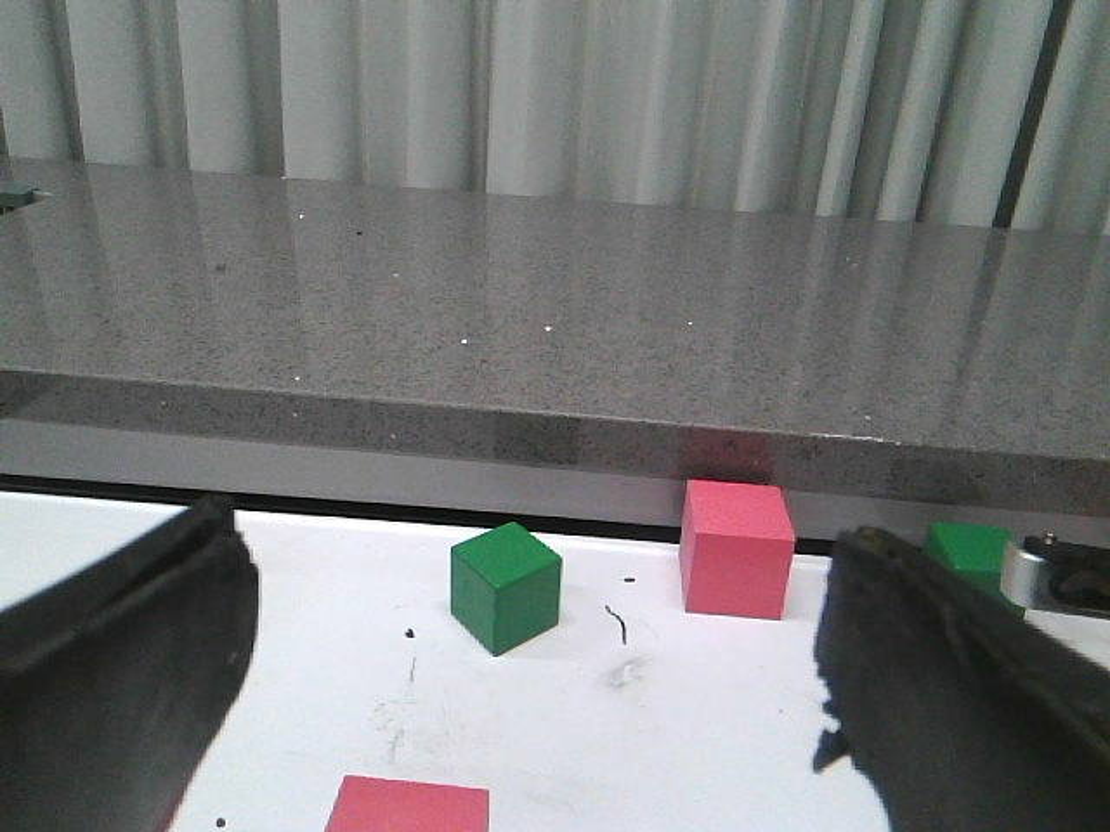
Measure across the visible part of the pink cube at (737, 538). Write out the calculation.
Physical size ~ 8.1 cm
Opposite edges: (731, 613), (742, 484)
Size in pixels = sqrt((742 - 731)**2 + (613 - 484)**2) = 129 px
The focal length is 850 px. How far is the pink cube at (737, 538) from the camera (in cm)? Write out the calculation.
Distance = focal length * physical size / size in pixels = 850 * 8.1 / 129 = 53.4 cm
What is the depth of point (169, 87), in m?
1.15
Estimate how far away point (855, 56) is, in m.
1.05
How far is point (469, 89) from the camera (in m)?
1.12
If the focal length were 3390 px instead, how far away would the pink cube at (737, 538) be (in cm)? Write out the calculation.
Distance = focal length * physical size / size in pixels = 3390 * 8.1 / 129 = 212.9 cm
